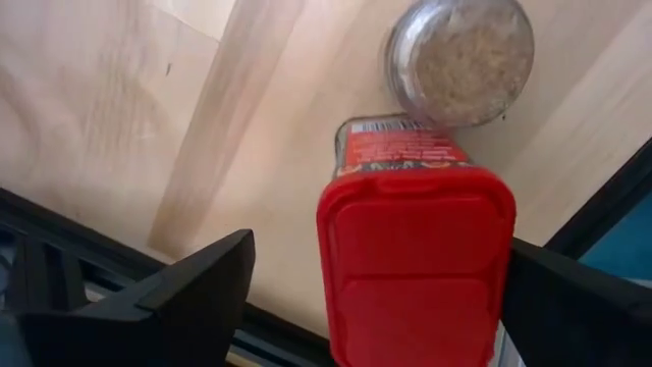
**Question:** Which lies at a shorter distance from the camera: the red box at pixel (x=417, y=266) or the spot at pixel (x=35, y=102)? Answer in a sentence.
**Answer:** From the camera's viewpoint, the closer of the red box at pixel (x=417, y=266) and the spot at pixel (x=35, y=102) is the red box at pixel (x=417, y=266).

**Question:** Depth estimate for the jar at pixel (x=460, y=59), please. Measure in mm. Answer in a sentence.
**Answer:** The camera sees the jar at pixel (x=460, y=59) at a depth of 84 millimetres.

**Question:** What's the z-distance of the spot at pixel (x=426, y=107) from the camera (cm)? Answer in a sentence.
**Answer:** Looking through the camera, the spot at pixel (x=426, y=107) is about 9.0 centimetres away.

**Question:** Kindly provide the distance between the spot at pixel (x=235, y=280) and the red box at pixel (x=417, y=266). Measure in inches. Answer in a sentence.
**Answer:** The distance of the spot at pixel (x=235, y=280) from the red box at pixel (x=417, y=266) is about 1.9 inches.

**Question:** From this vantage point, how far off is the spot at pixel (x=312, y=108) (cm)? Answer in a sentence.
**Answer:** From where the picture was taken, the spot at pixel (x=312, y=108) is about 15.0 centimetres away.

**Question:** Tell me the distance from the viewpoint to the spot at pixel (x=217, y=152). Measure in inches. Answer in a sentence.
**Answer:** The camera is separated from the spot at pixel (x=217, y=152) by 6.4 inches.

